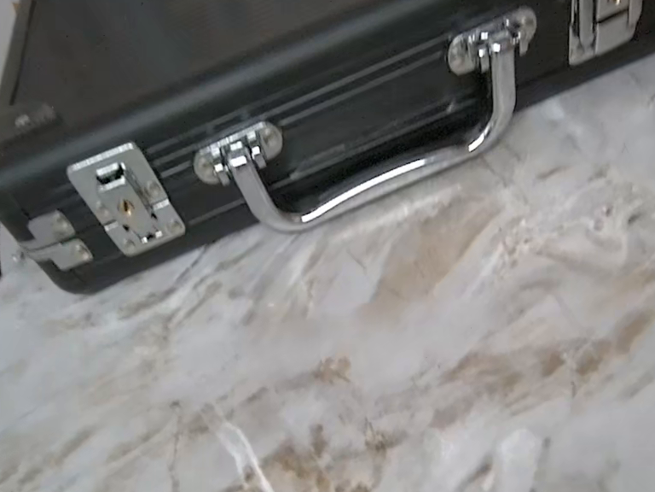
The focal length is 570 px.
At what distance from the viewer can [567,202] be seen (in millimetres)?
218

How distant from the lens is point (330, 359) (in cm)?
20.2

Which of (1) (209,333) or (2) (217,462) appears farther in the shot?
(1) (209,333)

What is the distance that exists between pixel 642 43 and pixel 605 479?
0.592 ft

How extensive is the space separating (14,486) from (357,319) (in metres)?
0.14

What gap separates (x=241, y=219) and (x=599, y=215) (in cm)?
14.4

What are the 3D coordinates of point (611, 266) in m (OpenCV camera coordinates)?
(0.098, 0.007, 0.192)

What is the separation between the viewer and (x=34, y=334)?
10.32 inches

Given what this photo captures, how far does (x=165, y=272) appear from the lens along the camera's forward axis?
0.866 ft

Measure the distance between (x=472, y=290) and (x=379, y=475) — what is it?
7.3 centimetres

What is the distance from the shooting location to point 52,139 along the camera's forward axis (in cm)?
23.0

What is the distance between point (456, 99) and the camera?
9.60 inches

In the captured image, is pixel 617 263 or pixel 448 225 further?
pixel 448 225

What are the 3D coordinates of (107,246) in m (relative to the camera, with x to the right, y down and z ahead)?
(-0.089, 0.003, 0.248)

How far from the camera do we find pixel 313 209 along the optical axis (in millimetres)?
246

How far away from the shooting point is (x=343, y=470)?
0.17 m

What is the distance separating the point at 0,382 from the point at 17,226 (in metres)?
0.06

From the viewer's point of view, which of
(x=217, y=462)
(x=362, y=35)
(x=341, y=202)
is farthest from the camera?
(x=341, y=202)

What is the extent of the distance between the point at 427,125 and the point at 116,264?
14.1cm

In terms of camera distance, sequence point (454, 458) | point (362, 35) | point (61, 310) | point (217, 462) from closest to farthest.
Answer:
point (454, 458)
point (217, 462)
point (362, 35)
point (61, 310)

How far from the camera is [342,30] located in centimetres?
22.5

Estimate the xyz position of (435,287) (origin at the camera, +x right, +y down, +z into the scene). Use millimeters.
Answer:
(40, 15, 210)
